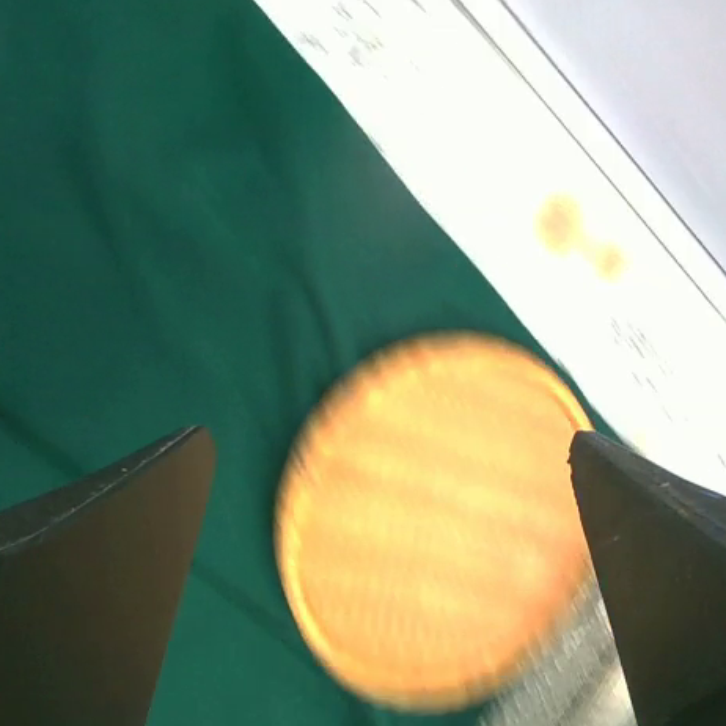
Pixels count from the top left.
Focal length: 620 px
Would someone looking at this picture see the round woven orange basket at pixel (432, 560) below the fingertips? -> yes
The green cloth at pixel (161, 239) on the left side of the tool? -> yes
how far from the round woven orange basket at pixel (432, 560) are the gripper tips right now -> 0.181 metres
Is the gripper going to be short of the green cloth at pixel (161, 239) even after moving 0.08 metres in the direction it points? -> yes
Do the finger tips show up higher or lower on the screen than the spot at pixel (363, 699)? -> higher
